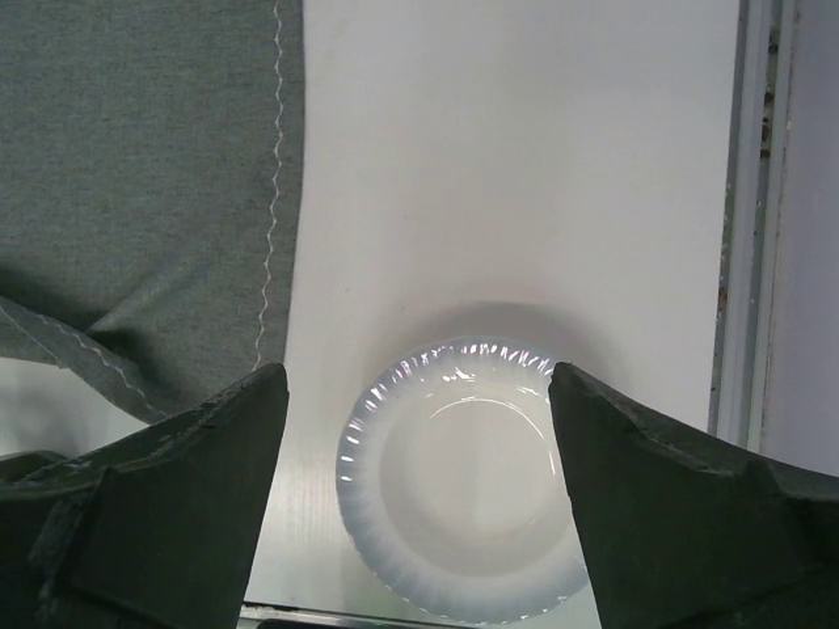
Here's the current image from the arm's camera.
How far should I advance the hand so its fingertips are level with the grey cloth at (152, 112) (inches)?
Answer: 12 in
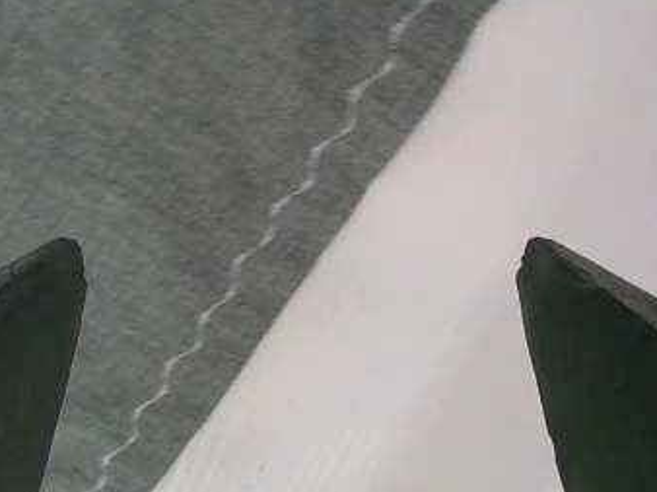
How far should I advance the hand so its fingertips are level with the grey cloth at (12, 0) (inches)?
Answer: 3 in
